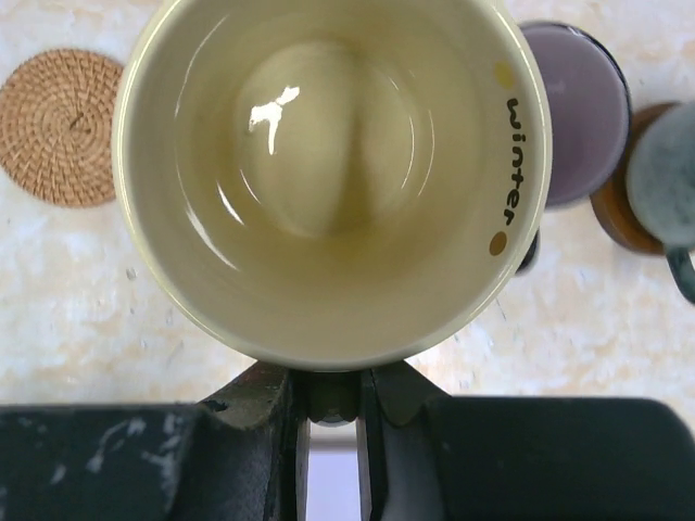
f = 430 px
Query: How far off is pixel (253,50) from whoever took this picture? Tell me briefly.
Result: 0.108 m.
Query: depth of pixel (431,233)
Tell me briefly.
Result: Depth: 0.114 m.
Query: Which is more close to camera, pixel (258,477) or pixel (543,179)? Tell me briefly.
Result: Pixel (258,477), I think.
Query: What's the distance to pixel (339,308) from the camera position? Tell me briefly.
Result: About 0.108 m from the camera.
